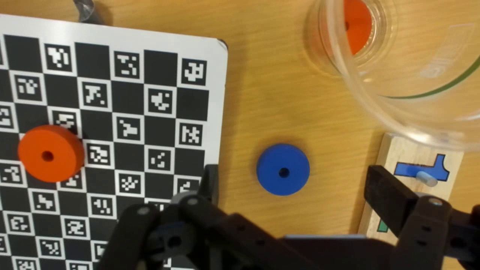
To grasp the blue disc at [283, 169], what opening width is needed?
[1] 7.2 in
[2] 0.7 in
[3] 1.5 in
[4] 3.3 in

[3] 1.5 in

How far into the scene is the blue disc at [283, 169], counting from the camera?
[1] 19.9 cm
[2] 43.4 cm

[1] 19.9 cm

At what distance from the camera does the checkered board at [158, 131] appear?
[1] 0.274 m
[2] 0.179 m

[2] 0.179 m

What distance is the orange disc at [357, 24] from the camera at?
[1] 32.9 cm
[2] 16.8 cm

[2] 16.8 cm

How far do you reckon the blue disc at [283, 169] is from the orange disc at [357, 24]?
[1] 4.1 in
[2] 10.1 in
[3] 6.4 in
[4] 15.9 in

[1] 4.1 in

